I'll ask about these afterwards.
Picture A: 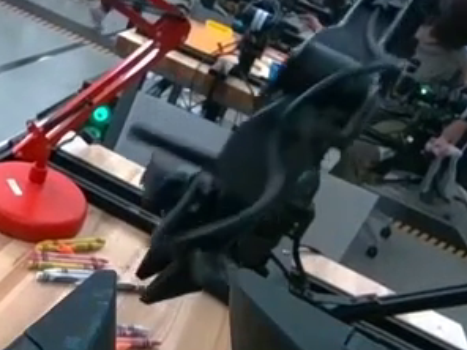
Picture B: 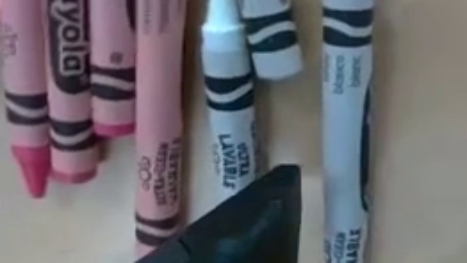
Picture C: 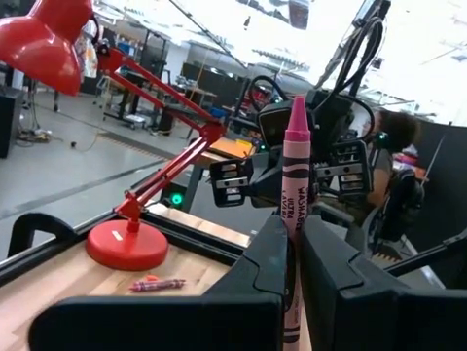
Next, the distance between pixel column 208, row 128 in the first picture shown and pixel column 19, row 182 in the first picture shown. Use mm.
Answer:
1088 millimeters
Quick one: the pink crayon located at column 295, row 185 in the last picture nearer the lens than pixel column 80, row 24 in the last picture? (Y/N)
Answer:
Y
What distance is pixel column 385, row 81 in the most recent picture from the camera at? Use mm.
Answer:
4728 millimeters
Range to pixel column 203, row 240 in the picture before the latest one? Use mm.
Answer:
77 millimeters
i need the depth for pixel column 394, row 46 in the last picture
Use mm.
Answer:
4448 millimeters
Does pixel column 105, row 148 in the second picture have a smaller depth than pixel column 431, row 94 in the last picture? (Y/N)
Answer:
Y
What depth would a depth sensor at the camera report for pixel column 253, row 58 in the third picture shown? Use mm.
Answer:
5248 millimeters
